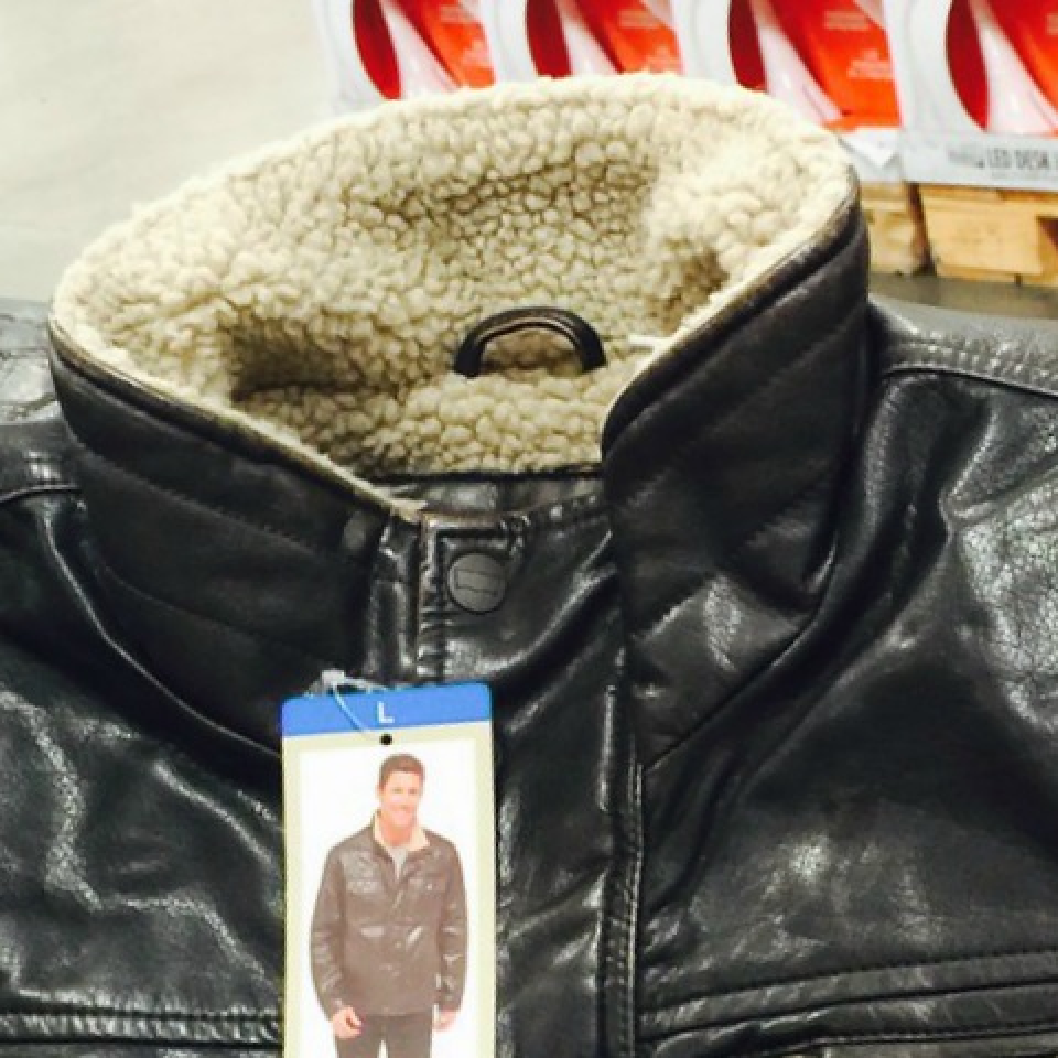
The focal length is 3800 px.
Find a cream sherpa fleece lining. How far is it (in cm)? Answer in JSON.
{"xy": [448, 252], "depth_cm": 105.8}
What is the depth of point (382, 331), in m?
1.050
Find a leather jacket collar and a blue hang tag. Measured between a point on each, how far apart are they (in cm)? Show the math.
Leather jacket collar: pixel (389, 508), depth ≈ 98.6 cm
Blue hang tag: pixel (384, 951), depth ≈ 96.9 cm
Offset across the image ≈ 11.3 cm
Depth offset = 98.6 - 96.9 = 1.7 cm
Straight-line distance = √(offset across the image² + depth offset²) = √(11.3² + 1.7²) = 11.4 cm
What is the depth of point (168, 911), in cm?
99.8
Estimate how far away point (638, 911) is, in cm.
95.5
